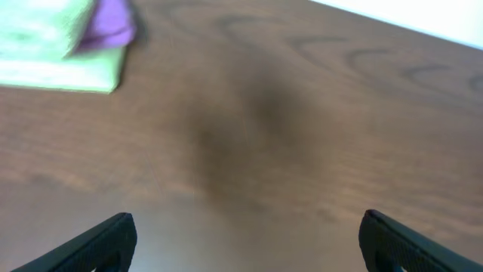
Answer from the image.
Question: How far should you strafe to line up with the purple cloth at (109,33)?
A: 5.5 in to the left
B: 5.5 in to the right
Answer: A

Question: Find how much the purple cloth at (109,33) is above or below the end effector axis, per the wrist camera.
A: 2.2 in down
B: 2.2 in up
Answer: B

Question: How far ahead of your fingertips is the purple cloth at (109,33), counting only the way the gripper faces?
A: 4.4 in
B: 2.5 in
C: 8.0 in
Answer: C

